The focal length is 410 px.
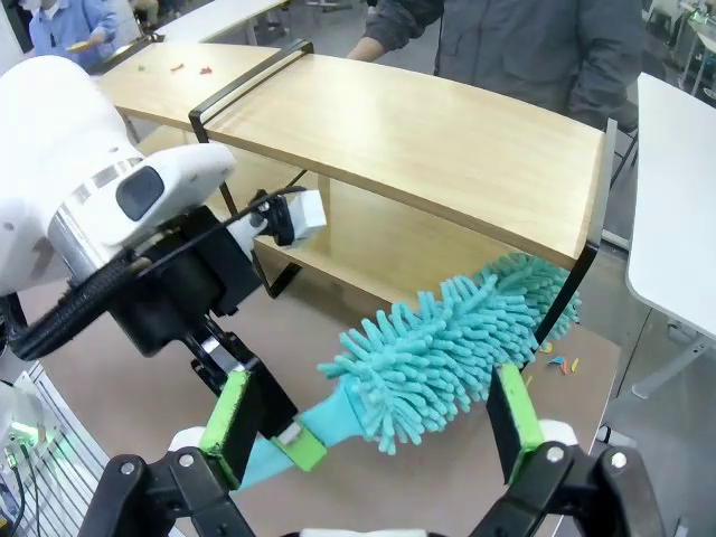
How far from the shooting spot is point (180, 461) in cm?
9.1

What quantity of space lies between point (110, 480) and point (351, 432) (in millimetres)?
218

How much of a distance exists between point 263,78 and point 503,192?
1.059 feet

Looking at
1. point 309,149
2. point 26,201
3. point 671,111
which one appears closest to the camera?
point 26,201

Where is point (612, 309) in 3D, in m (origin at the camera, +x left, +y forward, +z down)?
(-0.979, 1.345, 0.129)

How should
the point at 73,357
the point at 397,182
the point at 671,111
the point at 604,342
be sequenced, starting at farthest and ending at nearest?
the point at 671,111 > the point at 73,357 > the point at 604,342 > the point at 397,182

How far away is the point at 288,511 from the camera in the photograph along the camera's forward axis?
0.476 m

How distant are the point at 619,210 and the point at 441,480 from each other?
1.722 m

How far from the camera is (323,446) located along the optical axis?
0.874 ft

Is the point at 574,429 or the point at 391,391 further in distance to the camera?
the point at 574,429

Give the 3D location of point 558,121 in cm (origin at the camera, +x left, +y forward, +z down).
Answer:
(-21.7, 38.0, -16.8)

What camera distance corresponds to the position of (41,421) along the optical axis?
0.676 m

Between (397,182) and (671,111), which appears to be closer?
(397,182)

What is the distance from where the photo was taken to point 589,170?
330 mm

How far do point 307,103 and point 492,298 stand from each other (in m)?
0.282

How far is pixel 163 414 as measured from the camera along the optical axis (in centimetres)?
56.6

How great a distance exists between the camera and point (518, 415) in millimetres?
103

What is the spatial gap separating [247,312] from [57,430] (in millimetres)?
562

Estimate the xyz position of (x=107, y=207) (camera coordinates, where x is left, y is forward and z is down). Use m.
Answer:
(0.135, 0.187, -0.037)

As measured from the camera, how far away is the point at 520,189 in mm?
316

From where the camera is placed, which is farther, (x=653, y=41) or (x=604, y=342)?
(x=653, y=41)

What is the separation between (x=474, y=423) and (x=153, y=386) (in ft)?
1.670

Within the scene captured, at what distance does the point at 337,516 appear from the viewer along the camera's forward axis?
46.9 centimetres
